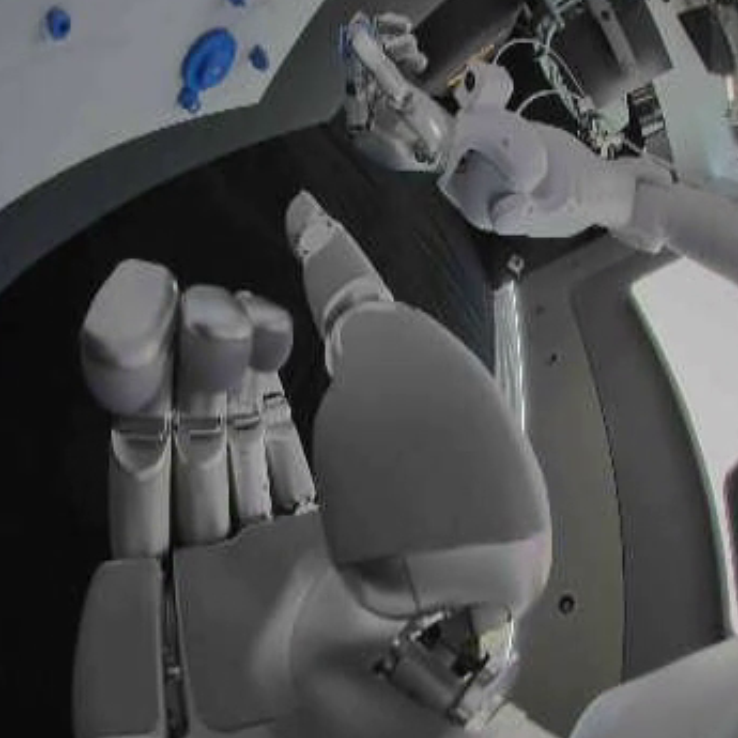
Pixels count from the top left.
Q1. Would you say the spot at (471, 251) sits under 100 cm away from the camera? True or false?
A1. false

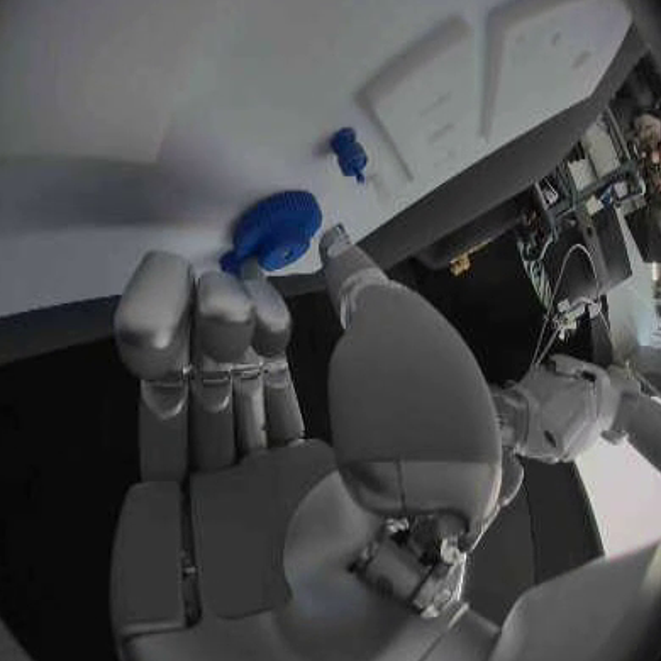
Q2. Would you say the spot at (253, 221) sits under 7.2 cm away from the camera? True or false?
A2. false

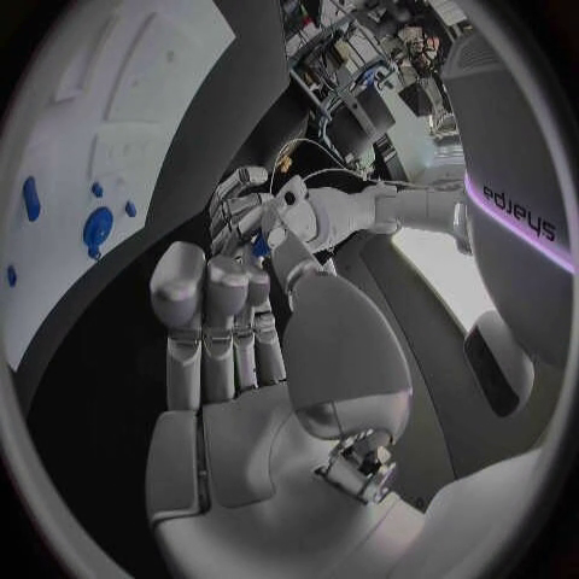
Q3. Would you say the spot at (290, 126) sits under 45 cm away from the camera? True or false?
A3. false

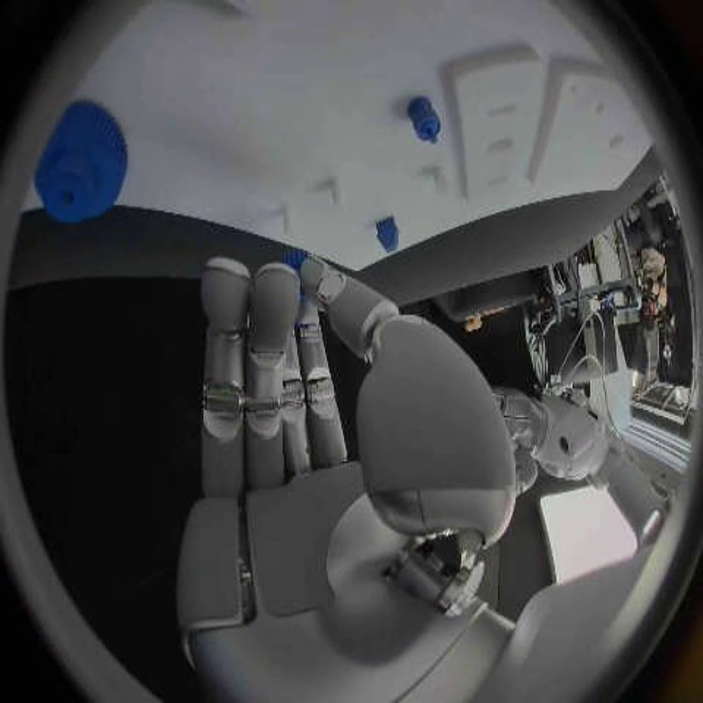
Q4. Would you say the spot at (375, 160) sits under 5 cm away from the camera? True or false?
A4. false

